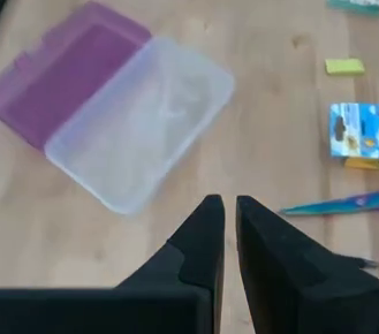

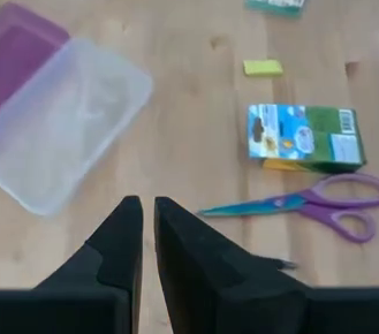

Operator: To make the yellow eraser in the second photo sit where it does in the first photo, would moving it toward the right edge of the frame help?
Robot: yes
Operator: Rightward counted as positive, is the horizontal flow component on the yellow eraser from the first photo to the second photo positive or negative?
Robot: negative
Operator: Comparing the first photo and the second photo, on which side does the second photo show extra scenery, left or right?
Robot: right
